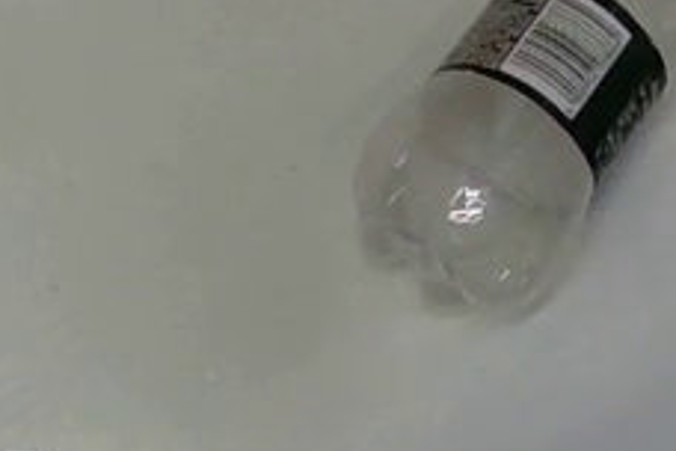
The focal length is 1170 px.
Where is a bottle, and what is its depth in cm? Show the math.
Position in the image: (478, 173)
Edges: (472, 24), (639, 121)
Size in pixels = √((639 − 472)² + (121 − 24)²) = 193 px
Physical size ≈ 5.3 cm
Depth = focal length × physical size ÷ size in pixels = 1170 × 5.3 ÷ 193 = 32.1 cm
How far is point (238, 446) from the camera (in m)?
0.332
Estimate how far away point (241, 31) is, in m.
0.357
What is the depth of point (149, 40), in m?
0.351
